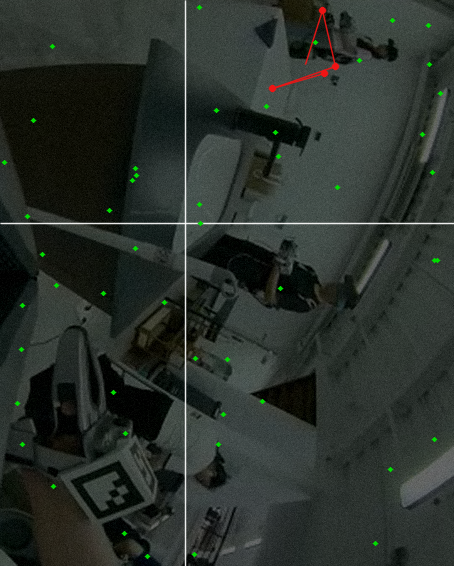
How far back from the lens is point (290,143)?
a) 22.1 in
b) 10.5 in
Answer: a)
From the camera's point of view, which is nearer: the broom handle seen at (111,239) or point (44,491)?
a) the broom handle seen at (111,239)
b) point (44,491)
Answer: b)
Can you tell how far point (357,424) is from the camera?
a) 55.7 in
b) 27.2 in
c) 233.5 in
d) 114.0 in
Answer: d)
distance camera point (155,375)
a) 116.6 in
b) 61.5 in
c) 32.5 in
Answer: a)
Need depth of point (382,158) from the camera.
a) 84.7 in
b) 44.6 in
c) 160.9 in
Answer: c)
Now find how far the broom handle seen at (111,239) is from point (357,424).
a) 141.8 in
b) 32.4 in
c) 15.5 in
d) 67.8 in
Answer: a)
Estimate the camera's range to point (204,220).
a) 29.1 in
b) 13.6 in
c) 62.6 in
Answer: a)
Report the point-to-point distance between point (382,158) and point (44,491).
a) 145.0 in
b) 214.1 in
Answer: b)
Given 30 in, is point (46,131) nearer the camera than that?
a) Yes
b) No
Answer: a)
